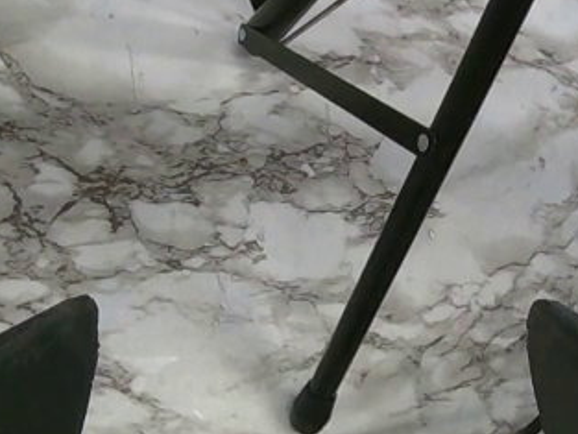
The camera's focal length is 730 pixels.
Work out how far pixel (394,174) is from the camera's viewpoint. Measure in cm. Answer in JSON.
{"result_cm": 42.0}
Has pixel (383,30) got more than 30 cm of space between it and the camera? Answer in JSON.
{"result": true}
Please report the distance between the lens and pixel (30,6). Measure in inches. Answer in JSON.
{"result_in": 13.7}
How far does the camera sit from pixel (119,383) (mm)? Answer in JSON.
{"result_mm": 315}
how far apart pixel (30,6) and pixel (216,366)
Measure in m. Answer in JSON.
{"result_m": 0.189}
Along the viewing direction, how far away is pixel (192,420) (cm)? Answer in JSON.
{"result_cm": 32.4}
